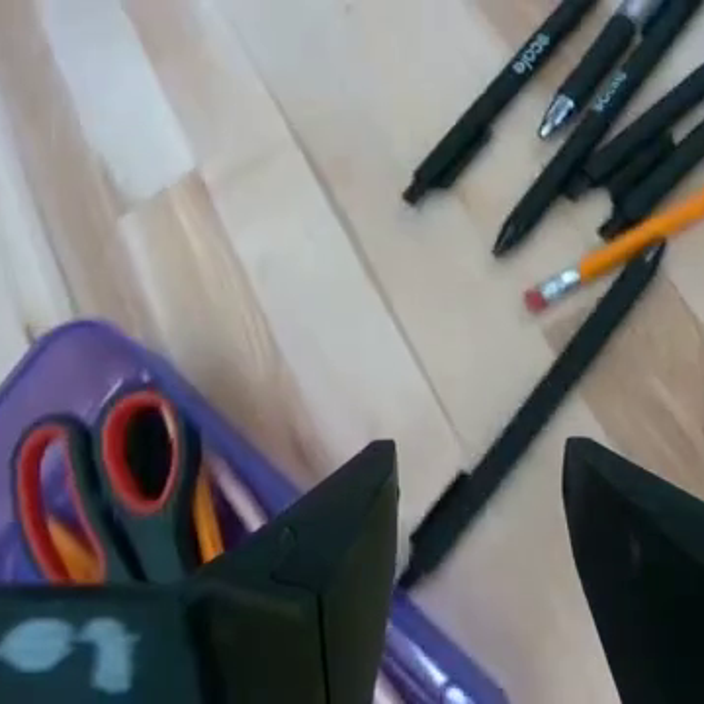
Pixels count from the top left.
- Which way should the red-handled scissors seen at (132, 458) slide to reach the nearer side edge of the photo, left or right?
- Left.
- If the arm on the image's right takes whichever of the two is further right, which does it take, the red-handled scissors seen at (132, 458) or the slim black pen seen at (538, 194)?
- The slim black pen.
